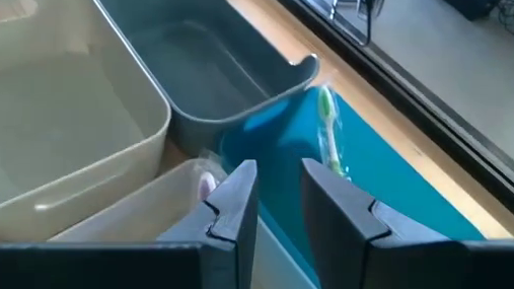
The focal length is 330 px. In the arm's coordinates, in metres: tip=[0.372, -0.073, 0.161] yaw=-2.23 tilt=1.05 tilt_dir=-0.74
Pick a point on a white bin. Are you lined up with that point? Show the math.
White bin: at (46, 111)
Going straight down, the gripper lands at: (234, 284)
Offset right in the picture ≈ -0.176 m
Offset up in the picture ≈ 0.133 m
Picture right, in the arm's axes = (cos(yaw), sin(yaw)) = (cos(-2.23), sin(-2.23)) = (-0.612, -0.790)
Picture up, in the arm's axes = (-sin(yaw), cos(yaw)) = (0.790, -0.612)
Move = offset right × picture right + offset up × picture up = -0.176 × (-0.612, -0.790) + 0.133 × (0.790, -0.612) = (0.213, 0.058) m
Target = tip + move = (0.372, -0.073) + (0.213, 0.058) = (0.585, -0.015) m
Distance to move = √(0.213² + 0.058²) = 0.221 m
Lined up (within 0.02 m)? 0.221 ≥ 0.02, so no
